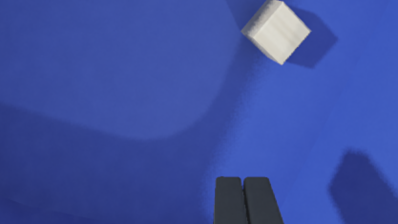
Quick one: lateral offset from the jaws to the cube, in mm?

right by 21

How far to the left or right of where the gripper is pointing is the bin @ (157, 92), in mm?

left by 31

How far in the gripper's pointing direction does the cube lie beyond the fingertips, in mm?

75

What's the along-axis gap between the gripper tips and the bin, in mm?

78

